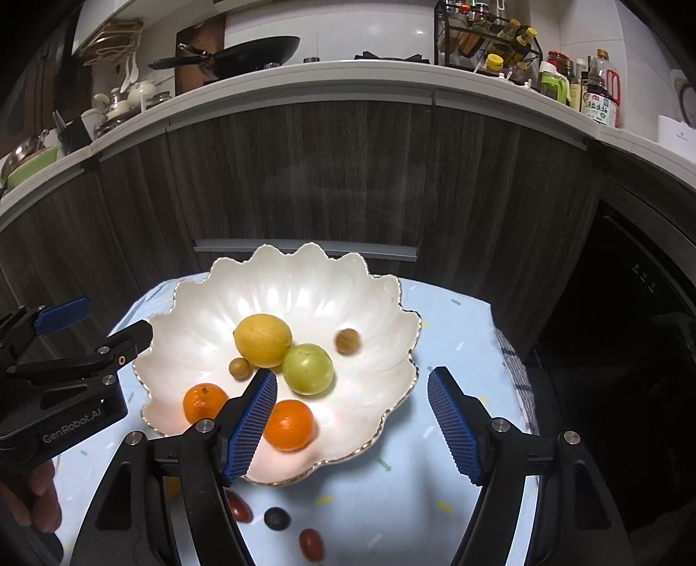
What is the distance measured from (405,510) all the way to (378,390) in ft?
0.373

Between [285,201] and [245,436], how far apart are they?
54.1 centimetres

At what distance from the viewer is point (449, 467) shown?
0.190 m

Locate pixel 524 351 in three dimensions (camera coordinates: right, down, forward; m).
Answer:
(0.533, 0.158, 0.693)

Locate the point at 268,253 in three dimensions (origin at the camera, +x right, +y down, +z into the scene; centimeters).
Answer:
(-10.9, -6.1, 34.0)

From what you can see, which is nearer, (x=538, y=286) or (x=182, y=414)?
(x=182, y=414)

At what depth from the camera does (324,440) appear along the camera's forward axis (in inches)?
8.07

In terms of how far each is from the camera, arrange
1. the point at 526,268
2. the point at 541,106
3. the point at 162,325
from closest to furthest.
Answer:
1. the point at 162,325
2. the point at 541,106
3. the point at 526,268

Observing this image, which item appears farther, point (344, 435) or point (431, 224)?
point (431, 224)

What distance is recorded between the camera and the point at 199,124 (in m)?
0.426

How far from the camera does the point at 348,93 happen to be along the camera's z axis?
381mm

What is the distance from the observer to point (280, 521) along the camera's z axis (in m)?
0.152

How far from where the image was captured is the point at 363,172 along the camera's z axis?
0.483m

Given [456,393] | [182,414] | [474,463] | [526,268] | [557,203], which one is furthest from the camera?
[526,268]

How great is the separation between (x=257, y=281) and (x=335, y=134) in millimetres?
318

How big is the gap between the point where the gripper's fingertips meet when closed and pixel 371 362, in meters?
0.145

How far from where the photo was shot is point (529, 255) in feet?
1.743

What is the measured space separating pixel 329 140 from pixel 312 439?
19.13 inches

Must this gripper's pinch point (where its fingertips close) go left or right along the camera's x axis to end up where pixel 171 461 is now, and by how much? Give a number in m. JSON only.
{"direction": "left", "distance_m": 0.056}

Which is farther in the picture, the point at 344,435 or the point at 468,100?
the point at 468,100

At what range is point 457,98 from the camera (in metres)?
0.355

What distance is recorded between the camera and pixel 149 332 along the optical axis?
0.441ft

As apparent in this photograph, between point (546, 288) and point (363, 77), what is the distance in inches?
25.50

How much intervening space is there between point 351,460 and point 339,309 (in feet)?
0.579

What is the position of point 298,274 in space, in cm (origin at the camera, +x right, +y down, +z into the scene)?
(-6.9, -3.2, 34.4)

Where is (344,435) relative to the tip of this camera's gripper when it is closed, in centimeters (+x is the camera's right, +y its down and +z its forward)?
(-0.7, 7.6, 7.4)

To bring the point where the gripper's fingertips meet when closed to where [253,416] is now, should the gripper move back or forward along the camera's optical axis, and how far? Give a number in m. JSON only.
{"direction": "back", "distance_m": 0.043}
